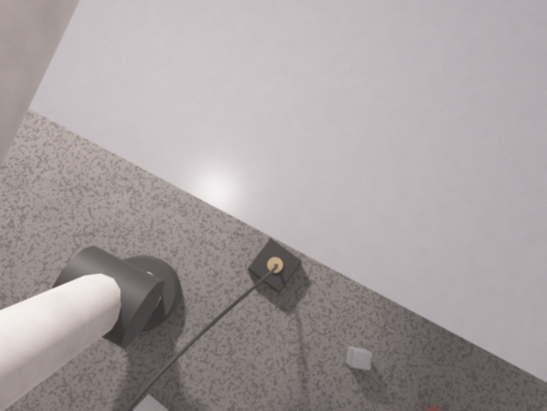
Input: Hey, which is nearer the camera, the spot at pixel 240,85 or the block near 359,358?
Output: the block near 359,358
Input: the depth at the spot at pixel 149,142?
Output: approximately 1.536 m
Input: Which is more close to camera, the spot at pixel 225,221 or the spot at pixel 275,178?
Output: the spot at pixel 225,221
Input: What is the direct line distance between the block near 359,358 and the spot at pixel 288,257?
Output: approximately 0.190 m
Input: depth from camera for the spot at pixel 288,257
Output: approximately 0.621 m
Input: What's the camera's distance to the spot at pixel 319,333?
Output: approximately 0.632 m
